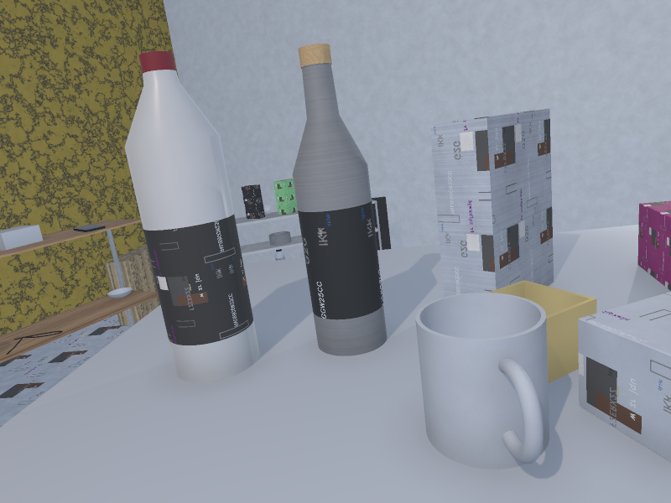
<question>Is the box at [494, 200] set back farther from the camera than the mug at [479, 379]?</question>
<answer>Yes</answer>
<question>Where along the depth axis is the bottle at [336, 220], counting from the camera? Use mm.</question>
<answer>451</answer>
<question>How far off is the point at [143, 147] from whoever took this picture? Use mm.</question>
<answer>418</answer>
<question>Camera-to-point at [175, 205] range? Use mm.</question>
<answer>428</answer>
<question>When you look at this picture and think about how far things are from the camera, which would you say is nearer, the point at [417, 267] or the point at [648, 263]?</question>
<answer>point at [648, 263]</answer>
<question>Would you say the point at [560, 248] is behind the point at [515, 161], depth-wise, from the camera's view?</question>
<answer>Yes</answer>
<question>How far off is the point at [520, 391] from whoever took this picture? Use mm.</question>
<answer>259</answer>
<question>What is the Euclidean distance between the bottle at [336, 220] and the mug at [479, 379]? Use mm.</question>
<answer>212</answer>
